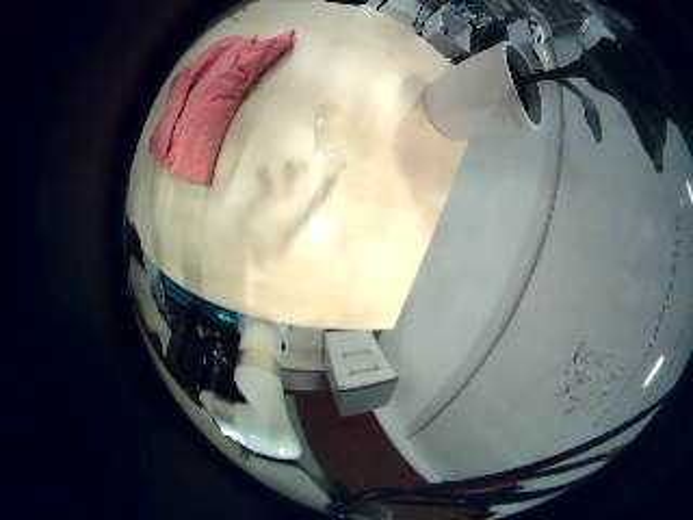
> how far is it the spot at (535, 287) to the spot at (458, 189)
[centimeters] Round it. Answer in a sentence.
A straight line from the spot at (535, 287) to the spot at (458, 189) would be 68 cm long.
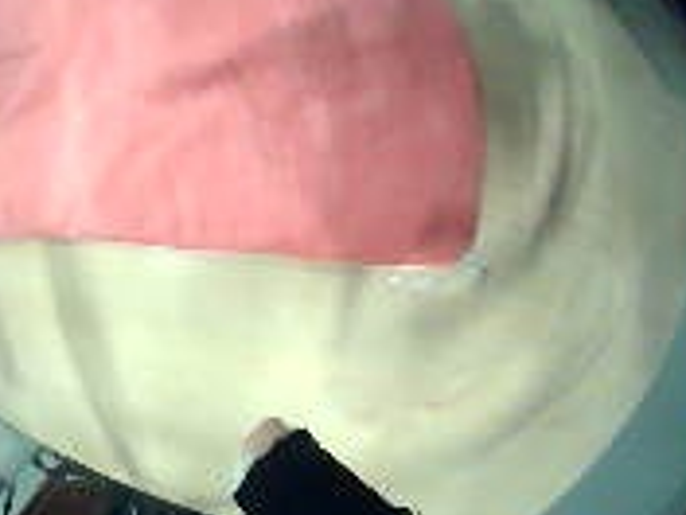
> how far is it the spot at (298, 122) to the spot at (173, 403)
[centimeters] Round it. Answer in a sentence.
A straight line from the spot at (298, 122) to the spot at (173, 403) would be 21 cm long.
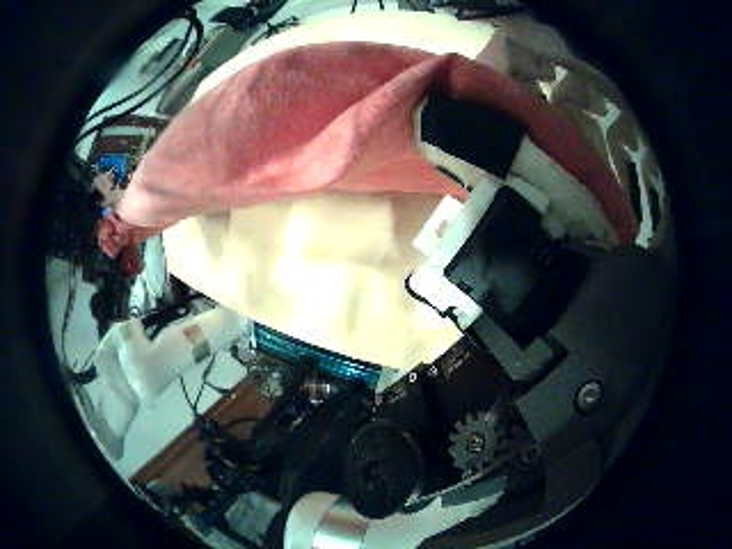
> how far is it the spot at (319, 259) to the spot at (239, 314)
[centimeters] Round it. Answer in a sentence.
A straight line from the spot at (319, 259) to the spot at (239, 314) would be 28 cm long.
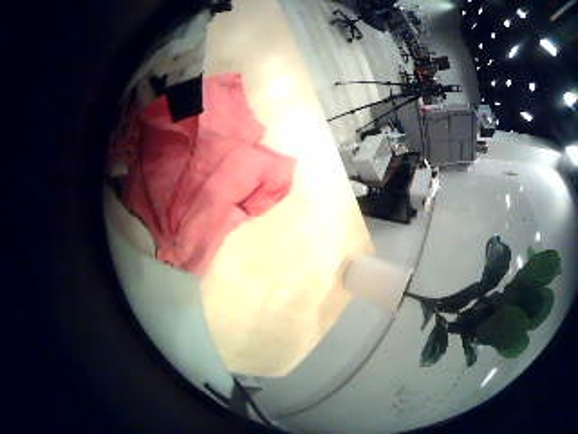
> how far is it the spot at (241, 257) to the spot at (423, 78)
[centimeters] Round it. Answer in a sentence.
A straight line from the spot at (241, 257) to the spot at (423, 78) would be 511 cm long.
